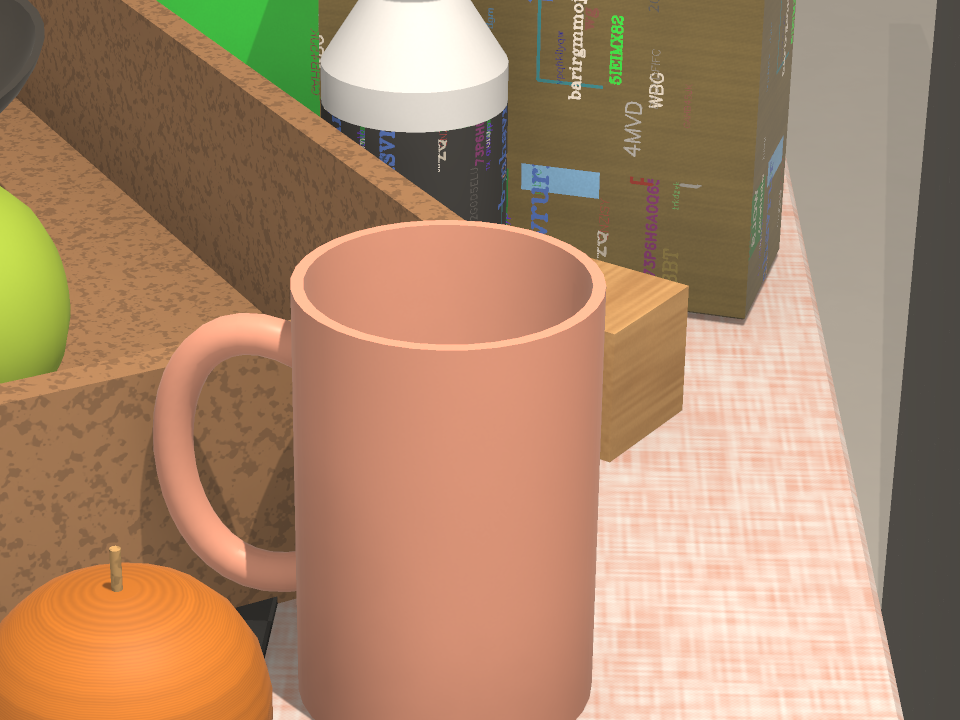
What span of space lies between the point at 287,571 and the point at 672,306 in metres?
0.17

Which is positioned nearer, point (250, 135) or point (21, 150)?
point (250, 135)

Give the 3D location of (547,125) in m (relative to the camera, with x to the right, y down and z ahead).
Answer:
(0.021, -0.074, 0.840)

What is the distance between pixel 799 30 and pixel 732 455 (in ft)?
9.29

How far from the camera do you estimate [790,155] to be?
3.14 metres

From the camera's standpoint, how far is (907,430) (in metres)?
2.00

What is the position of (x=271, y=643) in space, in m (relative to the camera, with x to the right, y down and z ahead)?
(-0.053, 0.072, 0.677)

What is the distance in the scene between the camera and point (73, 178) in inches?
37.26

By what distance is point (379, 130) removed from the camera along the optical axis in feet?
2.59

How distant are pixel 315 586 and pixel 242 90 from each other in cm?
24.1

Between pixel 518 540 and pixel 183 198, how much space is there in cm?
31.3

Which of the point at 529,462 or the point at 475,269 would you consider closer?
the point at 529,462

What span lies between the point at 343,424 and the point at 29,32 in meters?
0.31

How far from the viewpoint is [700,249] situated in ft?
2.76

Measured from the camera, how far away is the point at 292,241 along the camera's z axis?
814 millimetres

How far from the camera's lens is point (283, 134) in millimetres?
804

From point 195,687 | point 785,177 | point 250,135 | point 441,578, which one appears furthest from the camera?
point 785,177

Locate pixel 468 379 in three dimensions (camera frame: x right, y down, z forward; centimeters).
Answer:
(-0.3, 0.4, 58.6)

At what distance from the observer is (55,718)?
0.56m

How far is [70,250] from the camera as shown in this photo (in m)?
0.89

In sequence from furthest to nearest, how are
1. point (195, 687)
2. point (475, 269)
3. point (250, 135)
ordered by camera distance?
point (250, 135) → point (475, 269) → point (195, 687)

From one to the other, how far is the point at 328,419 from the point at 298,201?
211mm
